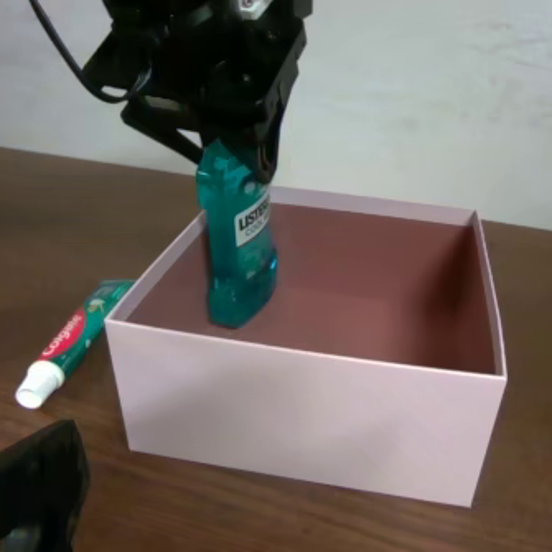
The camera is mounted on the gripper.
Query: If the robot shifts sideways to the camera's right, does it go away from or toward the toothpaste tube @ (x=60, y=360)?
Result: away from
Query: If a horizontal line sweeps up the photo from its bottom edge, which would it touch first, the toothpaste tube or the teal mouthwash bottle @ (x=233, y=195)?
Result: the toothpaste tube
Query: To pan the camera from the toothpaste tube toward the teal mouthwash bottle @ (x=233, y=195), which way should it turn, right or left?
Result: right
